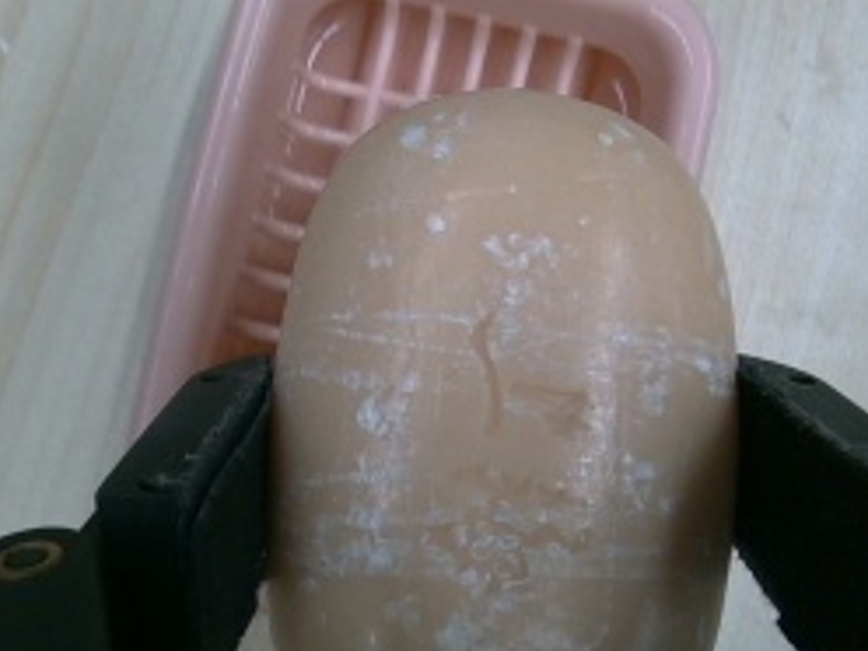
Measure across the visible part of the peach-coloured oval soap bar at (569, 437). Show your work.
Actual span ~ 5.2 cm
Opposite edges: (274, 431), (733, 441)
Apparent span = sqrt((733 - 274)**2 + (441 - 431)**2) = 459 px
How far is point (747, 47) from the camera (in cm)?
16.2
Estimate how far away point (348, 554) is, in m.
0.079
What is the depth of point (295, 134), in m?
0.152
